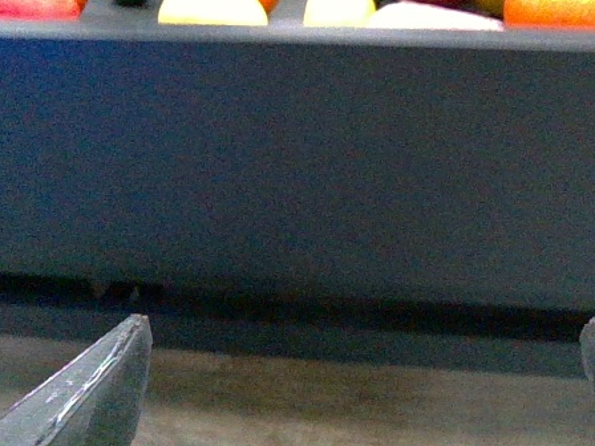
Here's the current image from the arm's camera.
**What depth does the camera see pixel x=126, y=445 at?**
9.2 cm

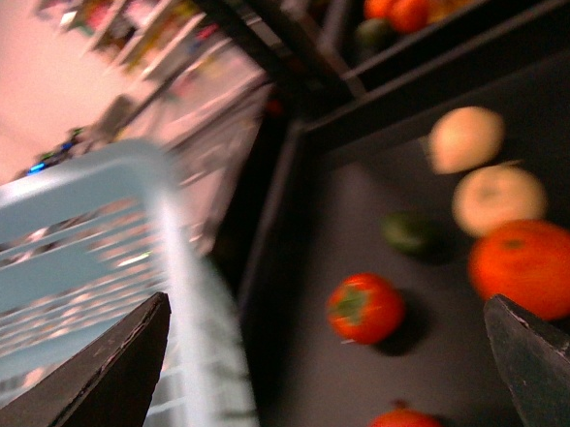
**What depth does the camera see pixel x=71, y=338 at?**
35.7 cm

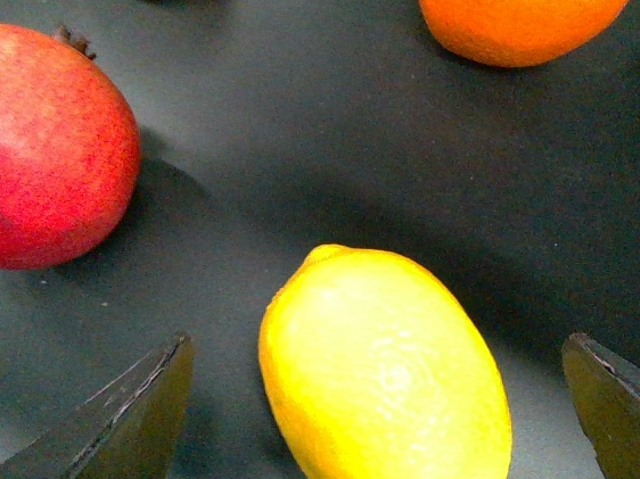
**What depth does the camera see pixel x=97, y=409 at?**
7.4 cm

